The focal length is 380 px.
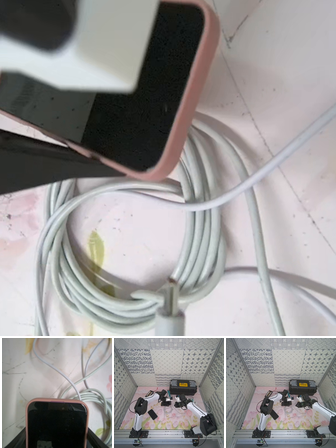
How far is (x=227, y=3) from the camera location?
0.701ft

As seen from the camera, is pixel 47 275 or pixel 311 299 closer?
pixel 311 299

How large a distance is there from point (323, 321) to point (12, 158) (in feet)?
0.527

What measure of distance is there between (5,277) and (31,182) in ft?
0.555

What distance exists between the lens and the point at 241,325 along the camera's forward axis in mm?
203

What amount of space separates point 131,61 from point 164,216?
15.5cm

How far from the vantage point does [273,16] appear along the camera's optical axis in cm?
20.2

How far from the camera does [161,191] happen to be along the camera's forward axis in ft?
0.729

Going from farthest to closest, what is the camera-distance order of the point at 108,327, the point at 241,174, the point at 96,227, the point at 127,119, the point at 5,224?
1. the point at 5,224
2. the point at 96,227
3. the point at 108,327
4. the point at 241,174
5. the point at 127,119

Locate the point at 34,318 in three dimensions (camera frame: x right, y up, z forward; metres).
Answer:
(-0.099, -0.104, 0.272)

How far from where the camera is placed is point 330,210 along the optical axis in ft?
0.608

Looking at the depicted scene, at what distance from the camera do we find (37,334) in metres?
0.266

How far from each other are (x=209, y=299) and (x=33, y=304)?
0.139 metres

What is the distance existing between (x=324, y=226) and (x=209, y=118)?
8.1 centimetres

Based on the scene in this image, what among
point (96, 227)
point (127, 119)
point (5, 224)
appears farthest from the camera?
point (5, 224)

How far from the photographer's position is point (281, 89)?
19.8cm

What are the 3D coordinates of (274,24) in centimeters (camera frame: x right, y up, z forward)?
(5.6, 7.0, 20.1)

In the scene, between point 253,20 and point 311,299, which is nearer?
point 311,299

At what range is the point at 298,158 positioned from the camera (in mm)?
193

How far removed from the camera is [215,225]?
0.656 ft

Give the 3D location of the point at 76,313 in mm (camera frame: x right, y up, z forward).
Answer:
(-63, -94, 254)

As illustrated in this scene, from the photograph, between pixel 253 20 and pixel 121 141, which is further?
pixel 253 20

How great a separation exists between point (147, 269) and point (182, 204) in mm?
55
